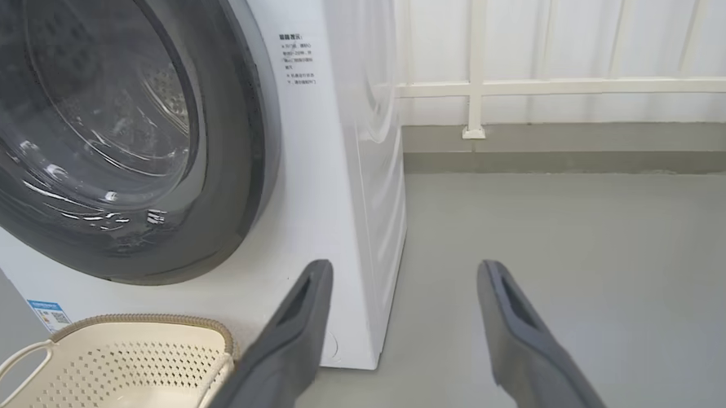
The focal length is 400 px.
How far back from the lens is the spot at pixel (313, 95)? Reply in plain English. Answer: Depth: 40.3 centimeters.
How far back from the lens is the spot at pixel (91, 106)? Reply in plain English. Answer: Depth: 51.8 centimeters.
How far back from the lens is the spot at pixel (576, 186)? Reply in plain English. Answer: Depth: 108.5 centimeters.
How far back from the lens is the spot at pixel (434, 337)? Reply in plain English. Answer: Depth: 66.3 centimeters.
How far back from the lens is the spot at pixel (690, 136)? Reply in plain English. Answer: Depth: 110.3 centimeters.
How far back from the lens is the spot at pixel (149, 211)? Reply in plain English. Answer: Depth: 49.1 centimeters.
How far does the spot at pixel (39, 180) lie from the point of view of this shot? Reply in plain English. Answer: It's roughly 52.0 centimeters from the lens.
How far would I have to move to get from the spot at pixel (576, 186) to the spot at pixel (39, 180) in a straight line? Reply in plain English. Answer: My estimate is 115.9 centimeters.
